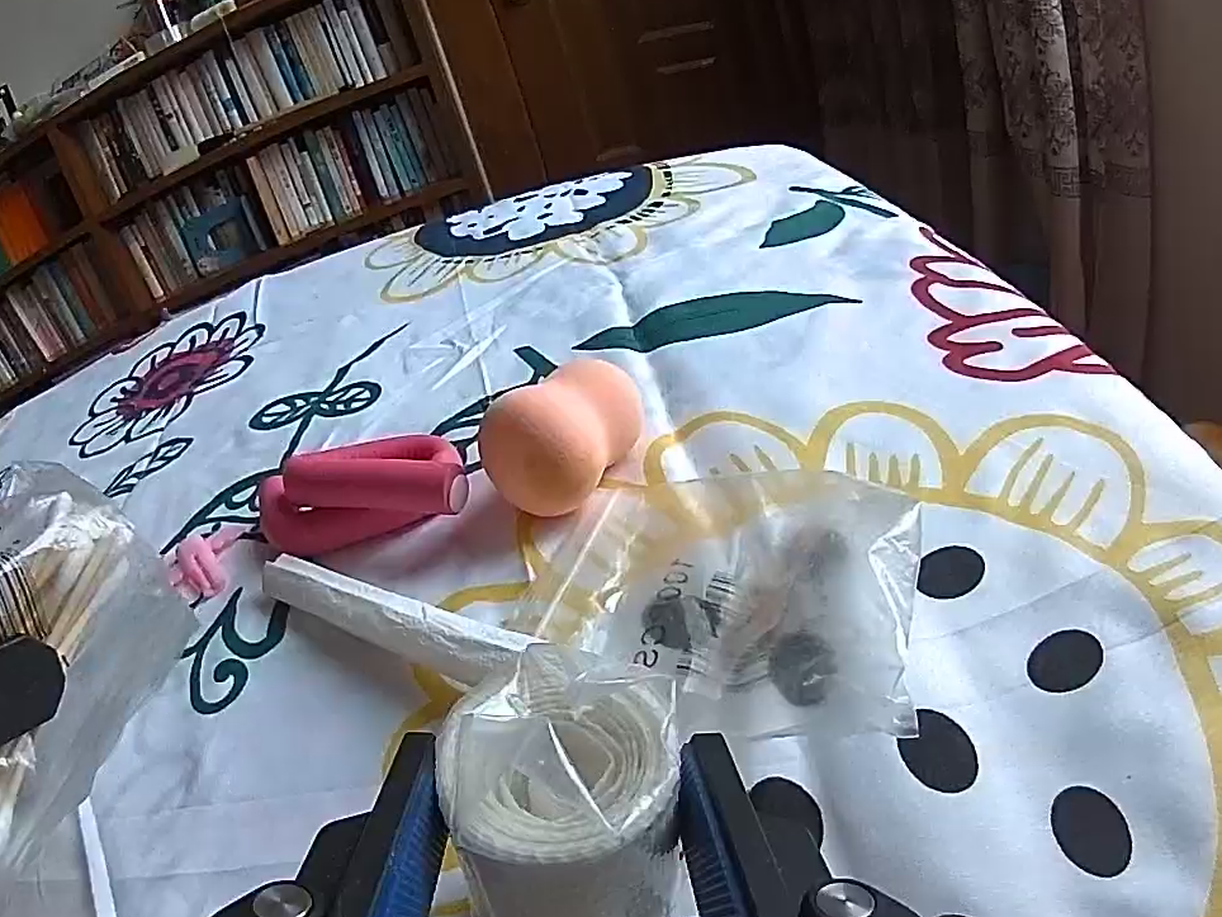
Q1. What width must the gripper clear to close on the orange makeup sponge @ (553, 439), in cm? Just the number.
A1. 3.4

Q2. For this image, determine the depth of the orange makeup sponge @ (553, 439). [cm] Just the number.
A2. 21.4

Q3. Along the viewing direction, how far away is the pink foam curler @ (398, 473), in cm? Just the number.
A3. 22.6

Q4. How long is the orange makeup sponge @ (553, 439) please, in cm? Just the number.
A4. 5.2

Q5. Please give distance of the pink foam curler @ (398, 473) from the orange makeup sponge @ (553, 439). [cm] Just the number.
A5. 4.8

